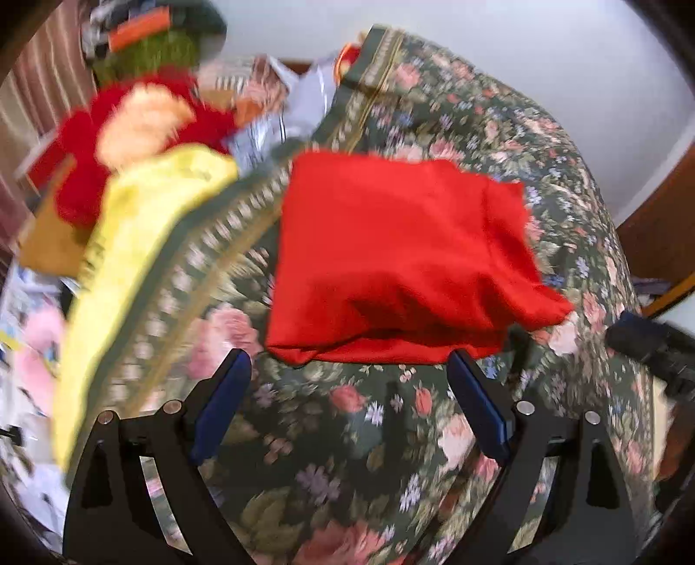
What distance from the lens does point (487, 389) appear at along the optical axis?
75mm

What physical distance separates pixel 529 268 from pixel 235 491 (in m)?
0.263

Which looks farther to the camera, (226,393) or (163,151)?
(163,151)

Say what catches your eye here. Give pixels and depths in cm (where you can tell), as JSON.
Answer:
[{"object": "red garment", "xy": [400, 257], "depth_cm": 14.2}, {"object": "red plush toy", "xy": [130, 131]}, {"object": "floral bedspread", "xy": [339, 456], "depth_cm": 13.6}, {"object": "yellow cloth", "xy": [130, 252], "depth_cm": 15.7}]

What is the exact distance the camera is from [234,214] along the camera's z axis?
193 mm

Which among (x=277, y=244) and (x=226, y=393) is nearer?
(x=226, y=393)

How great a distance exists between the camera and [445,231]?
0.189 m

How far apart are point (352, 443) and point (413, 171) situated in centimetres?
23.2

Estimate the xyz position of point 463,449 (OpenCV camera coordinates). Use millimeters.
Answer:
(89, 130, 161)

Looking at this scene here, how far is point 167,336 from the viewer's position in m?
0.131

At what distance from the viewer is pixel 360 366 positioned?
0.174 m

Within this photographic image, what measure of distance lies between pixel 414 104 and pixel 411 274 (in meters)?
0.336

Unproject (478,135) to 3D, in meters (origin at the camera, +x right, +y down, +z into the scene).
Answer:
(0.232, -0.257, 0.382)

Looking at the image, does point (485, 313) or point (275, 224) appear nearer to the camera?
point (485, 313)

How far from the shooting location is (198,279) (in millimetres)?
150

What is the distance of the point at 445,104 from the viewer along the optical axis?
13.48 inches

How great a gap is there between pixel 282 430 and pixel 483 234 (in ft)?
0.670

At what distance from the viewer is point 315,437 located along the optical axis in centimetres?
14.0
